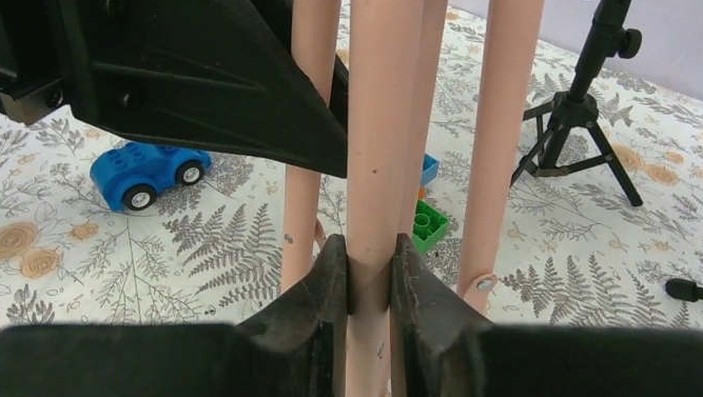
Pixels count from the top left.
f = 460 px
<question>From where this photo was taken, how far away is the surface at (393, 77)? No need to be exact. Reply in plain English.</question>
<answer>I'd estimate 90 millimeters.</answer>
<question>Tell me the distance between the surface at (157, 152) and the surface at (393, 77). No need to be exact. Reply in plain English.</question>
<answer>Close to 368 millimeters.</answer>
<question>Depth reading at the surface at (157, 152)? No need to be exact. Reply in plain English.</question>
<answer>I'd estimate 411 millimeters.</answer>
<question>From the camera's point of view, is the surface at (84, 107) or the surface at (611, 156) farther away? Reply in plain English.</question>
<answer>That would be the surface at (611, 156).</answer>
